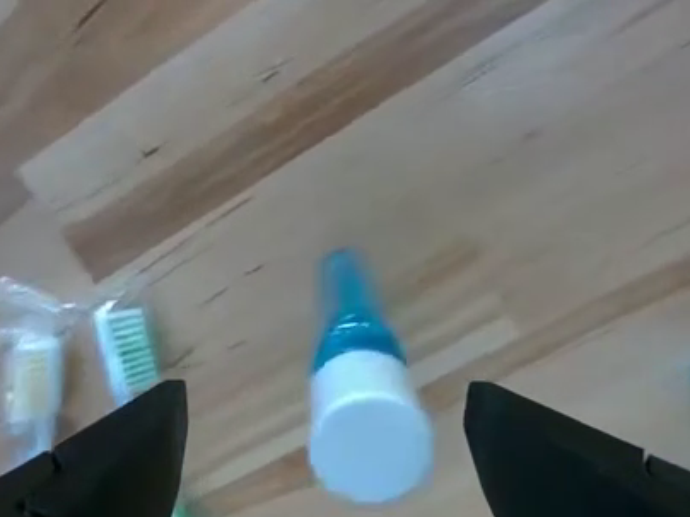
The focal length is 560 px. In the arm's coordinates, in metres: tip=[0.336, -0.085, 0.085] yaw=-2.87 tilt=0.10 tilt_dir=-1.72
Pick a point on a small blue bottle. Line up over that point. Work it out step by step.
Small blue bottle: at (359, 384)
Spot straight below the gripper: (324, 408)
Gap right in the picture ≈ 0.005 m
Gap up in the picture ≈ 0.007 m
Picture right, in the arm's axes = (cos(yaw), sin(yaw)) = (cos(-2.87), sin(-2.87)) = (-0.963, -0.268)
Picture up, in the arm's axes = (-sin(yaw), cos(yaw)) = (0.268, -0.963)
Move = gap right × picture right + gap up × picture up = 0.005 × (-0.963, -0.268) + 0.007 × (0.268, -0.963) = (-0.003, -0.008) m
New position = tip + move = (0.336, -0.085) + (-0.003, -0.008) = (0.333, -0.093) m
Distance to move = √((-0.003)² + (-0.008)²) = 0.009 m
Already lined up (within 0.02 m)? 0.009 < 0.02, so yes
